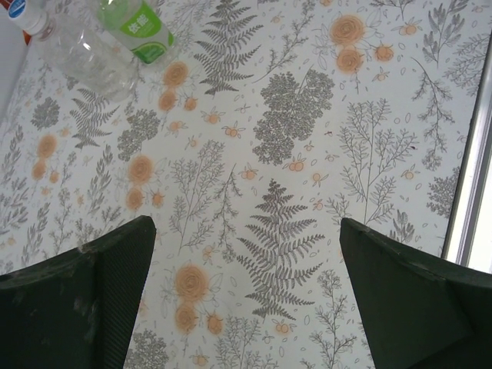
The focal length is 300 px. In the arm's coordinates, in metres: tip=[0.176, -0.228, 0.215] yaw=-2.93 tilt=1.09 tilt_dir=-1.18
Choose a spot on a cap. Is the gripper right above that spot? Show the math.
Cap: at (26, 14)
Spot straight below the gripper: (305, 235)
Error right in the picture ≈ -0.259 m
Error up in the picture ≈ 0.224 m
Picture right, in the arm's axes = (cos(yaw), sin(yaw)) = (cos(-2.93), sin(-2.93)) = (-0.978, -0.210)
Picture up, in the arm's axes = (-sin(yaw), cos(yaw)) = (0.210, -0.978)
Move = error right × picture right + error up × picture up = -0.259 × (-0.978, -0.210) + 0.224 × (0.210, -0.978) = (0.300, -0.165) m
Goal = tip + move = (0.176, -0.228) + (0.300, -0.165) = (0.476, -0.393) m
Distance to move = √(0.300² + (-0.165)²) = 0.342 m
Lined up (within 0.02 m)? 0.342 ≥ 0.02, so no
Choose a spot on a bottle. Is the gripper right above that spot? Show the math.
Bottle: at (67, 45)
Spot straight below the gripper: (305, 235)
Error right in the picture ≈ -0.257 m
Error up in the picture ≈ 0.220 m
Picture right, in the arm's axes = (cos(yaw), sin(yaw)) = (cos(-2.93), sin(-2.93)) = (-0.978, -0.210)
Picture up, in the arm's axes = (-sin(yaw), cos(yaw)) = (0.210, -0.978)
Move = error right × picture right + error up × picture up = -0.257 × (-0.978, -0.210) + 0.220 × (0.210, -0.978) = (0.298, -0.161) m
Goal = tip + move = (0.176, -0.228) + (0.298, -0.161) = (0.474, -0.389) m
Distance to move = √(0.298² + (-0.161)²) = 0.339 m
Lined up (within 0.02 m)? 0.339 ≥ 0.02, so no
